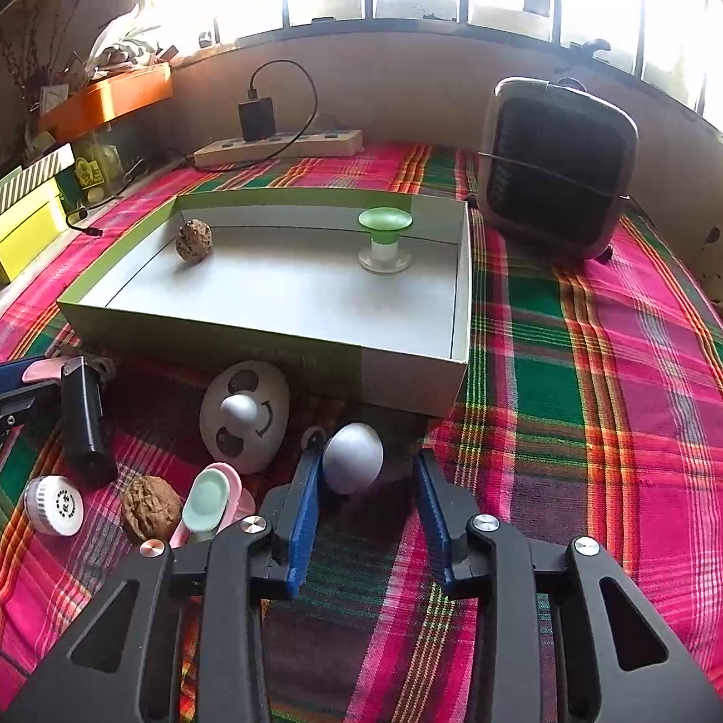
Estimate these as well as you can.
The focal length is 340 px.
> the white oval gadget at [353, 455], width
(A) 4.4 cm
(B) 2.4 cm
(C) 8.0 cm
(B)
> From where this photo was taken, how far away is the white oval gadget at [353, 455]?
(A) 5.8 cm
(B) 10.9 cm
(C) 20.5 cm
(B)
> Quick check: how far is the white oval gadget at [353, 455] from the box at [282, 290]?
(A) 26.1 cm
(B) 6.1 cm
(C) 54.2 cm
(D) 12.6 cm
(D)
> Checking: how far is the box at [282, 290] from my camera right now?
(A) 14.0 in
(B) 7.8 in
(B)
